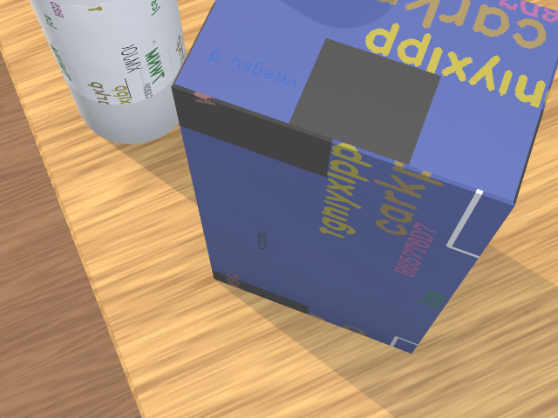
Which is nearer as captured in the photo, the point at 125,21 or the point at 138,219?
the point at 125,21

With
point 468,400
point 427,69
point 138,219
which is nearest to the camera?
point 427,69

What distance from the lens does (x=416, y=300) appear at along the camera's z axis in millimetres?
311

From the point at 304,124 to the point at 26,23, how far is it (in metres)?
0.28

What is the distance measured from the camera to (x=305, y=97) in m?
0.23

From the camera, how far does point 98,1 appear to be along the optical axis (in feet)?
1.02

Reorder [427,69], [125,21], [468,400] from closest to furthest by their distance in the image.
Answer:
[427,69]
[125,21]
[468,400]

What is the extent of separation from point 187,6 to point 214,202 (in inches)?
7.46

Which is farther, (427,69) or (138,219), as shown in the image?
(138,219)

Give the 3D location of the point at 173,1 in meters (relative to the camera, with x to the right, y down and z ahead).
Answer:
(-0.045, -0.089, 0.352)

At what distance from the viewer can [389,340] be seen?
37.2 centimetres

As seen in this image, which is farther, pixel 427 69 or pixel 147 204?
pixel 147 204

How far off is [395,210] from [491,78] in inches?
1.85

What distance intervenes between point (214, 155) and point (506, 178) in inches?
3.58

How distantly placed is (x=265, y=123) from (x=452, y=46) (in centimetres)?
5.8

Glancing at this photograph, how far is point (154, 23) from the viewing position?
342mm

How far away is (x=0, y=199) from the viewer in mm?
1432

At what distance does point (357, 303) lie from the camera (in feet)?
1.12

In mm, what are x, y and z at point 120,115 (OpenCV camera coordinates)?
(-75, -44, 392)

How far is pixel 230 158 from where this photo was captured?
0.26 metres

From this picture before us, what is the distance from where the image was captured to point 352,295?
33.4 centimetres

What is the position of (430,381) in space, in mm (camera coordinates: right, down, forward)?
(68, 78, 374)

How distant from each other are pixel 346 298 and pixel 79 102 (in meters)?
0.16
